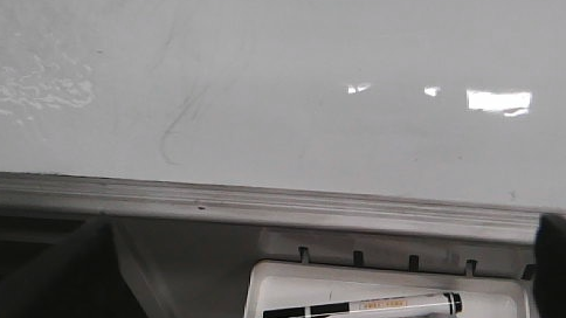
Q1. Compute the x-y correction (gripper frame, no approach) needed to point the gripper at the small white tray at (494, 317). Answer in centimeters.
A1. 11.8 cm right, then 21.3 cm down

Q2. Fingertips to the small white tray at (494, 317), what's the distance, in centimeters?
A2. 33.1 cm

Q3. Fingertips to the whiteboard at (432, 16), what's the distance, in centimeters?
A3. 18.4 cm

